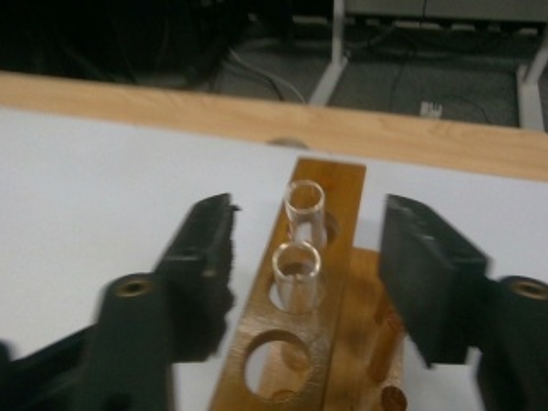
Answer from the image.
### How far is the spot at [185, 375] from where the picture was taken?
206 mm

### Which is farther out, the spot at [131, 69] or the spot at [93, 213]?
The spot at [131, 69]

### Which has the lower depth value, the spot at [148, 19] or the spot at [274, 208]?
The spot at [274, 208]

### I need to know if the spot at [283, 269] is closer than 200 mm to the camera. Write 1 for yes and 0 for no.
1

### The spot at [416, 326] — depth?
84 mm

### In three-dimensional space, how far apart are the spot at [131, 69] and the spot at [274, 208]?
1421 mm

